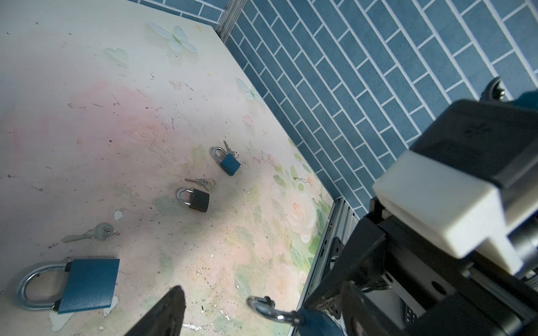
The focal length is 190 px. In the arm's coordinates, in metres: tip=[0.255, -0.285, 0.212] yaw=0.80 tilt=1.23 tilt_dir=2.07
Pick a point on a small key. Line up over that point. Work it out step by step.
Small key: at (103, 231)
Going straight down, the gripper lands at: (260, 293)
Gap right in the picture: about -0.076 m
Gap up in the picture: about 0.080 m
Picture right, in the arm's axes = (cos(yaw), sin(yaw)) = (cos(0.80), sin(0.80)) = (0.697, 0.717)
Picture up, in the arm's axes = (-sin(yaw), cos(yaw)) = (-0.717, 0.697)
Move = gap right * picture right + gap up * picture up = -0.076 * (0.697, 0.717) + 0.080 * (-0.717, 0.697) = (-0.110, 0.001) m
New position = tip + move = (0.255, -0.285) + (-0.110, 0.001) = (0.145, -0.284) m
Distance to move = sqrt((-0.110)^2 + 0.001^2) = 0.110 m
Lined up before the move (within 0.02 m)? 0.110 >= 0.02, so no
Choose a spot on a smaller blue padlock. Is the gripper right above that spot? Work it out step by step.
Smaller blue padlock: at (230, 165)
Going straight down, the gripper lands at: (260, 293)
Gap right in the picture: about 0.073 m, after correcting for the viewing angle (in raw pixels, the point is left of the landing spot)
Gap up in the picture: about 0.254 m
Picture right, in the arm's axes = (cos(yaw), sin(yaw)) = (cos(0.80), sin(0.80)) = (0.697, 0.717)
Picture up, in the arm's axes = (-sin(yaw), cos(yaw)) = (-0.717, 0.697)
Move = gap right * picture right + gap up * picture up = 0.073 * (0.697, 0.717) + 0.254 * (-0.717, 0.697) = (-0.131, 0.229) m
New position = tip + move = (0.255, -0.285) + (-0.131, 0.229) = (0.124, -0.056) m
Distance to move = sqrt((-0.131)^2 + 0.229^2) = 0.264 m
Lined up (within 0.02 m)? 0.264 >= 0.02, so no
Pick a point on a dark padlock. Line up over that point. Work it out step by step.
Dark padlock: at (199, 202)
Going straight down, the gripper lands at: (260, 293)
Gap right in the picture: about 0.025 m, after correcting for the viewing angle (in raw pixels, the point is left of the landing spot)
Gap up in the picture: about 0.151 m
Picture right, in the arm's axes = (cos(yaw), sin(yaw)) = (cos(0.80), sin(0.80)) = (0.697, 0.717)
Picture up, in the arm's axes = (-sin(yaw), cos(yaw)) = (-0.717, 0.697)
Move = gap right * picture right + gap up * picture up = 0.025 * (0.697, 0.717) + 0.151 * (-0.717, 0.697) = (-0.091, 0.123) m
New position = tip + move = (0.255, -0.285) + (-0.091, 0.123) = (0.164, -0.162) m
Distance to move = sqrt((-0.091)^2 + 0.123^2) = 0.153 m
Lined up before the move (within 0.02 m)? 0.153 >= 0.02, so no
